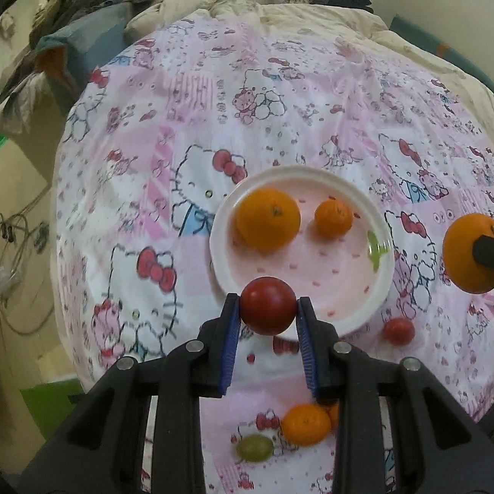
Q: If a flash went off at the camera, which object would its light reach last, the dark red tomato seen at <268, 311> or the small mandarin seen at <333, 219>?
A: the small mandarin
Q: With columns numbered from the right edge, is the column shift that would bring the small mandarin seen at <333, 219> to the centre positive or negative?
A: positive
